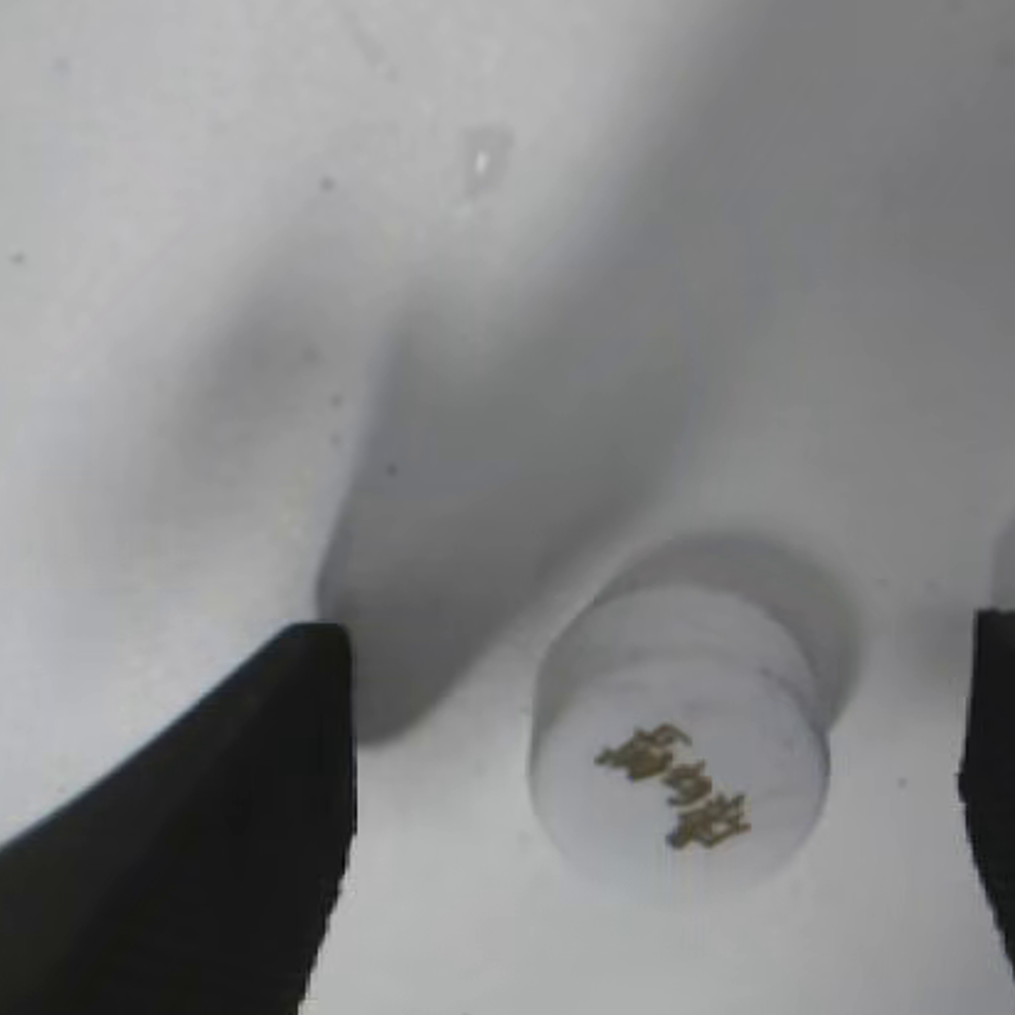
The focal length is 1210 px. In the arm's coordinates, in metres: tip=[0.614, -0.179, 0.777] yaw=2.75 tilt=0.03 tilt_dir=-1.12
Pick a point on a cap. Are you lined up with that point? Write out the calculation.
Cap: at (683, 745)
Going straight down, the gripper lands at: (666, 709)
Gap right in the image ≈ 0.002 m
Gap up in the image ≈ 0.006 m, after correcting for the viewing angle (in raw pixels, the point is below the landing spot)
Image right, in the arm's axes = (cos(yaw), sin(yaw)) = (cos(2.75), sin(2.75)) = (-0.924, 0.382)
Image up, in the arm's axes = (-sin(yaw), cos(yaw)) = (-0.382, -0.924)
Move = gap right * image right + gap up * image up = 0.002 * (-0.924, 0.382) + 0.006 * (-0.382, -0.924) = (-0.004, -0.005) m
Target = tip + move = (0.614, -0.179) + (-0.004, -0.005) = (0.610, -0.184) m
Length of the move = sqrt((-0.004)^2 + (-0.005)^2) = 0.006 m
Lined up (within 0.02 m)? 0.006 < 0.02, so yes
